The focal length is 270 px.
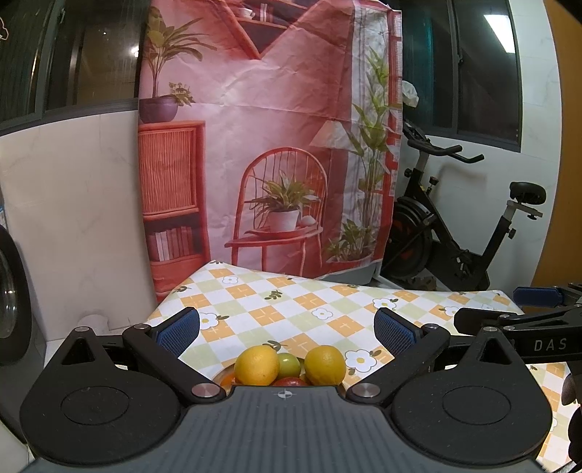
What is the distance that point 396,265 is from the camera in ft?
5.092

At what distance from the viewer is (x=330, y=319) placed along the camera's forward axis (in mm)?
527

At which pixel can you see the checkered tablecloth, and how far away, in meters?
(284,305), 0.567 meters

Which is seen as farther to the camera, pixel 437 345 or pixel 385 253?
pixel 385 253

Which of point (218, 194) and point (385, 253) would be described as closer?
point (218, 194)

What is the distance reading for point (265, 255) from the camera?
1.082 metres

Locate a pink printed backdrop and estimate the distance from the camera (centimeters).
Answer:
(269, 145), 92.6 centimeters

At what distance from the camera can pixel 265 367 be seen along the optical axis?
282mm

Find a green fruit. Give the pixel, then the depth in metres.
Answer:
[288, 365], 0.340 metres

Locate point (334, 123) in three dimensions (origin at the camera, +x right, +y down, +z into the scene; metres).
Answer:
(0.203, -0.512, 1.039)

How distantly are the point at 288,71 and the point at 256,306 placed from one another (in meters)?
0.824

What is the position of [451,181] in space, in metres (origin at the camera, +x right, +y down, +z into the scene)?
(1.017, -0.399, 1.409)

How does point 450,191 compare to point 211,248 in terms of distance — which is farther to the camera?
point 450,191

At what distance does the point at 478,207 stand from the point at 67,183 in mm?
2036

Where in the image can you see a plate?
(223, 376)

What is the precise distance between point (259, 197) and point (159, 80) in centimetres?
54.6

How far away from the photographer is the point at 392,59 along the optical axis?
109.0 cm

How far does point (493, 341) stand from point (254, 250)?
99.4 centimetres

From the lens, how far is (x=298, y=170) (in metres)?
1.030

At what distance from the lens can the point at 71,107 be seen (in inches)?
30.58

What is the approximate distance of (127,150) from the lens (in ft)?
2.982

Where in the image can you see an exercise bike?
(453,260)
